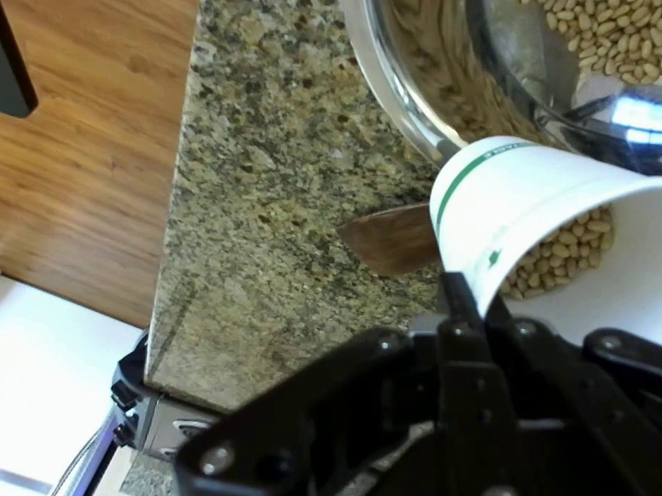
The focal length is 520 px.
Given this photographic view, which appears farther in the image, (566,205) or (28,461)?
(28,461)

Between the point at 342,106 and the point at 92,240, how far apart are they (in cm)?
264.3

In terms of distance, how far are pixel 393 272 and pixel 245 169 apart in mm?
154

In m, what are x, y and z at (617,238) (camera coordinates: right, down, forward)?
(0.113, -0.004, 0.196)

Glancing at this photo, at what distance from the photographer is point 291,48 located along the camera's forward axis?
30.3 cm

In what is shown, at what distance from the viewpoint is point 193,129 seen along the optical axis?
0.39m

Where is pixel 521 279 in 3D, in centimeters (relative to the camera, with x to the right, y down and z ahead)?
(8.3, 1.4, 22.0)

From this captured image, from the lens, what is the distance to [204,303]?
642 mm

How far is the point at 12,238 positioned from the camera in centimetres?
294.0

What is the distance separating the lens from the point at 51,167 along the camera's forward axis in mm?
2234

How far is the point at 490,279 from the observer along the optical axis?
14.0 centimetres

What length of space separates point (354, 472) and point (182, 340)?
0.71 metres

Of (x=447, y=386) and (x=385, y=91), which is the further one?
(x=385, y=91)

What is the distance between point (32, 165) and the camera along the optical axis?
226.8cm

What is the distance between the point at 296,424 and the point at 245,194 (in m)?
0.35

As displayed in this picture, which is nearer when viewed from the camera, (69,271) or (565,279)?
(565,279)

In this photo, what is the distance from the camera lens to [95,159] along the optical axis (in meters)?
2.09

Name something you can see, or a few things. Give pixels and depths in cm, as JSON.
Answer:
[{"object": "spatula", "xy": [393, 238], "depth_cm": 40.8}]
